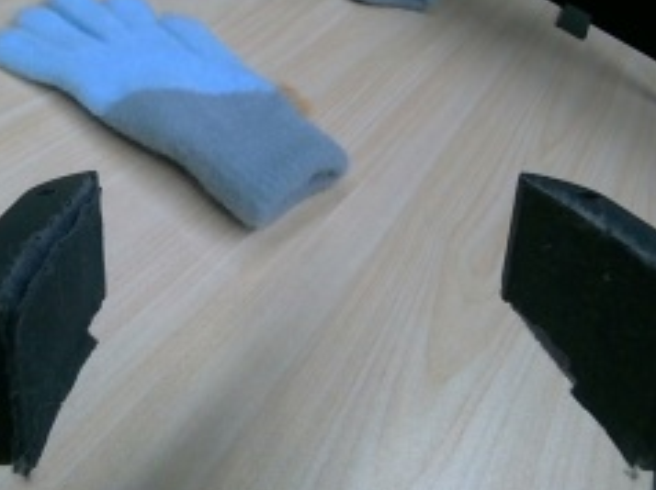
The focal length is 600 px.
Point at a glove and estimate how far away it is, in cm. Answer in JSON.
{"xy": [139, 61], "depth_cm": 22.3}
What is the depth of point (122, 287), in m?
0.168
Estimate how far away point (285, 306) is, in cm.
18.0
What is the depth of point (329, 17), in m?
0.314
